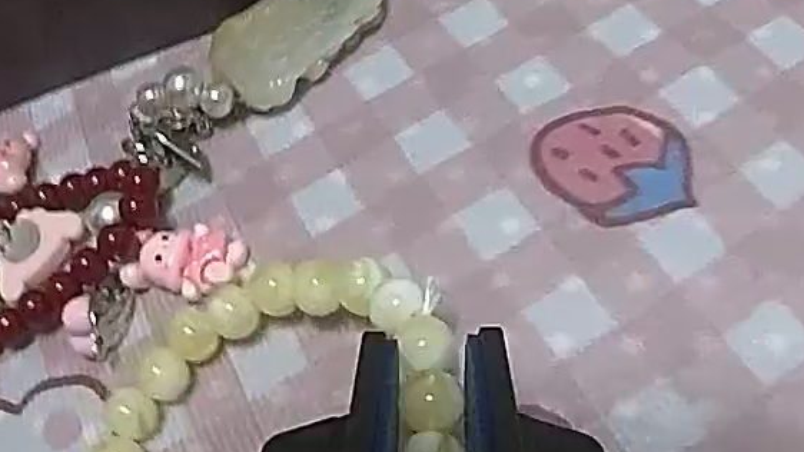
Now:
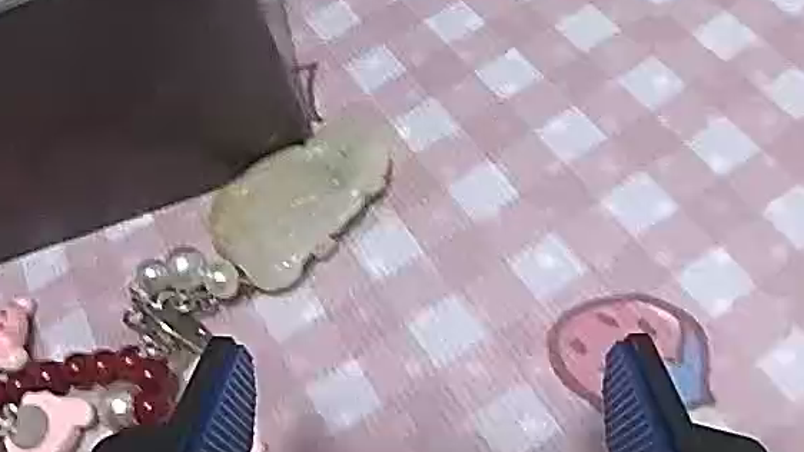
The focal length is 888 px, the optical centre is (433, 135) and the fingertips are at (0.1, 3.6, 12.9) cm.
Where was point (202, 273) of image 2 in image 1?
[198, 92]
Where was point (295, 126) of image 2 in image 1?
out of view
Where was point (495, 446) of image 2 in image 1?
[474, 244]
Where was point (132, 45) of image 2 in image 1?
out of view
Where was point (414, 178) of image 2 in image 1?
[409, 12]
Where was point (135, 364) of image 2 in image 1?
[125, 174]
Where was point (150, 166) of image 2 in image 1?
[153, 8]
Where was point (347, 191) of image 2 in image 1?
[342, 19]
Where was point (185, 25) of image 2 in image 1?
out of view
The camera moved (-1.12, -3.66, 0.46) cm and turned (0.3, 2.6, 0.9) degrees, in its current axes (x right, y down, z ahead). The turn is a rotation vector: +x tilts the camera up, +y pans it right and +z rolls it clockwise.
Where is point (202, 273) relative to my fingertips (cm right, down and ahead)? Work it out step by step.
Same point in image 1: (198, 92)
Lens distortion: small
With the camera's turn undone = (198, 92) rotated by (-0.3, -2.6, -0.9) degrees = (154, 100)
Shift in y = 100 - 273 = -173 px
Pixels from centre = 100 - 135 = -35 px
Depth = (focal length × move down - pixels from centre × move ahead) / shift = (888 × (-3.66) - (-35) × 0.46) / (-173) = (-3250.08 - (-16.1)) / (-173) = -3233.98 / (-173) = 18.7 cm
Right of the camera ≈ -5.0 cm
Down from the camera ≈ 3.0 cm
From the fingertips = (right, down, depth) - fingertips = (-5.0, 3.0, 18.7) - (0.1, 3.6, 12.9) = (-5.1, -0.6, 5.8) cm
Between the fingers? no
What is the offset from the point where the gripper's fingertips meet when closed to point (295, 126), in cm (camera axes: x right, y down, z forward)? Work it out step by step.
Same point in image 1: out of view, so can't triangulate
Depth ≈ 20.6 cm
Right of the camera = (x - centre x) × depth / focal length = (295 - 433) × 20.6 / 888 = -3.2 cm
Down from the camera = (y - centre y) × depth / focal length = (126 - 135) × 20.6 / 888 = -0.2 cm
From the fingertips = (right, down, depth) - fingertips = (-3.2, -0.2, 20.6) - (0.1, 3.6, 12.9) = (-3.3, -3.8, 7.7) cm
Between the fingers? no
